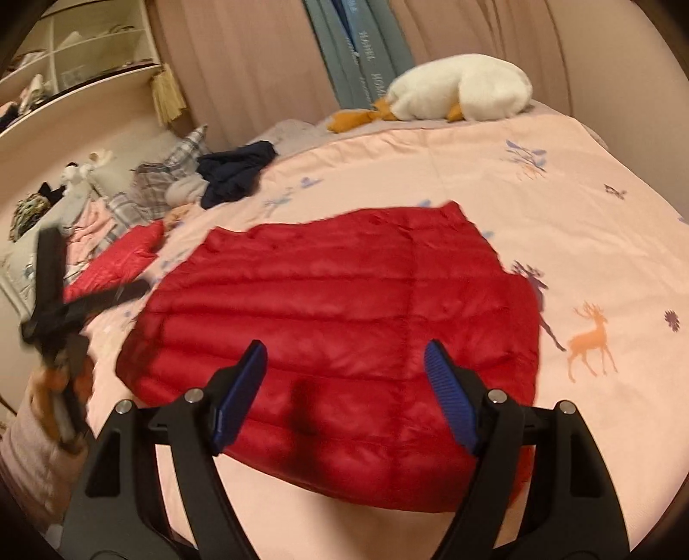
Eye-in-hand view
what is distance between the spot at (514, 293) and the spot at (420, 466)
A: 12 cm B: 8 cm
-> A
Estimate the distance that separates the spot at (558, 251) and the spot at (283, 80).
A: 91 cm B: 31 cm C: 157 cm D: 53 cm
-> C
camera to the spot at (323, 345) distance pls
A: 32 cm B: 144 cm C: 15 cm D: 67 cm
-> C
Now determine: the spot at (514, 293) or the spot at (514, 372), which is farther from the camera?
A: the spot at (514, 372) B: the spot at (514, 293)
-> B
